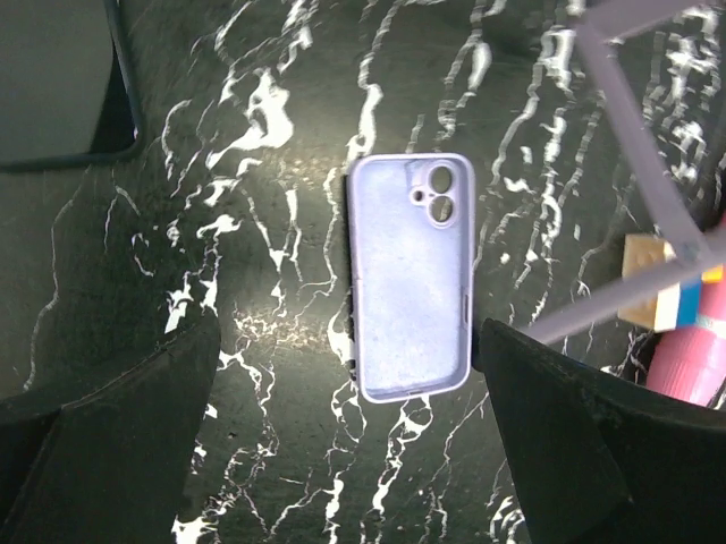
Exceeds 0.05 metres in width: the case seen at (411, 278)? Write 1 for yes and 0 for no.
1
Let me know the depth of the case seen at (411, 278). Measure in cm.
27.5 centimetres
